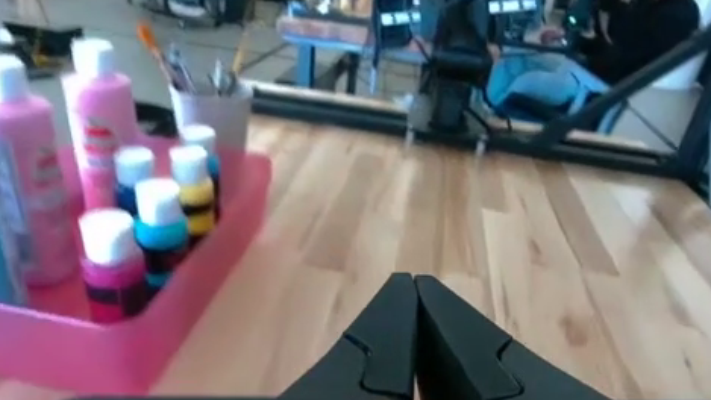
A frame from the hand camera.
Please determine how far apart the tall bottles @ <23, 188> and the spot at <611, 344> are.
(a) 25.3 centimetres
(b) 79.0 centimetres
(c) 14.3 centimetres
(d) 44.7 centimetres

d

Which one is more in the foreground, the spot at <44, 131> or the spot at <343, 73>?
(a) the spot at <44, 131>
(b) the spot at <343, 73>

a

how far behind the tall bottles @ <23, 188>, depth-wise, is the spot at <363, 176>?
(a) 28.5 centimetres
(b) 17.2 centimetres
(c) 47.3 centimetres

a

So how far away from us is the spot at <347, 29> in this picture?
(a) 691.7 centimetres
(b) 89.9 centimetres
(c) 177.4 centimetres
(d) 350.3 centimetres

c

Check if the spot at <322, 214> is closer to camera than the spot at <167, 115>.
(a) Yes
(b) No

a

